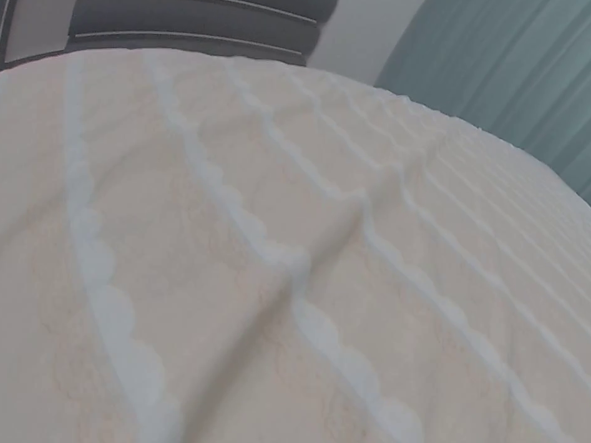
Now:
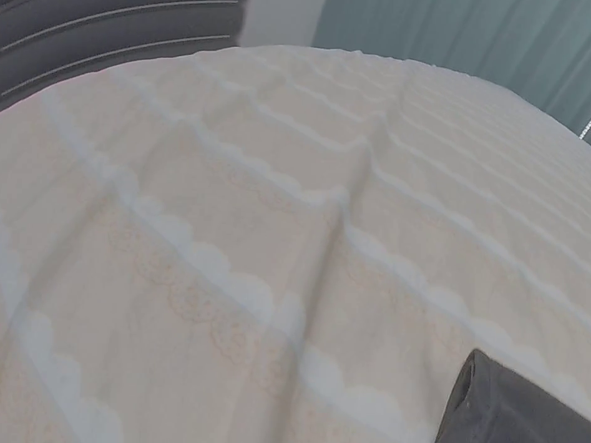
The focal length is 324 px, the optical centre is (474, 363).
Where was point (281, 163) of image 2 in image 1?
[255, 200]
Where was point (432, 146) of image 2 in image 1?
[448, 212]
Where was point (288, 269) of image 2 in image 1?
[196, 350]
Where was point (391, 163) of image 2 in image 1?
[389, 225]
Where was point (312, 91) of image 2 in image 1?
[337, 125]
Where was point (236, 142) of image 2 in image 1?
[219, 165]
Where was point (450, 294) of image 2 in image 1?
[405, 414]
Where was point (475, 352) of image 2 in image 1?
out of view
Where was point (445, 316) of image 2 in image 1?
out of view
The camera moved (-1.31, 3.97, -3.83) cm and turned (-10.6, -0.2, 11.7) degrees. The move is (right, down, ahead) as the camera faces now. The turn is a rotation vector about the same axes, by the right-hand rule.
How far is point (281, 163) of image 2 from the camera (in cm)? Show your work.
Same point in image 1: (255, 200)
Lens distortion: too large to triangulate
Depth by eye ≈ 16.5 cm
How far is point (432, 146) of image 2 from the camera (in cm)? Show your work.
Same point in image 1: (448, 212)
Lens distortion: too large to triangulate
Depth by eye ≈ 28.1 cm
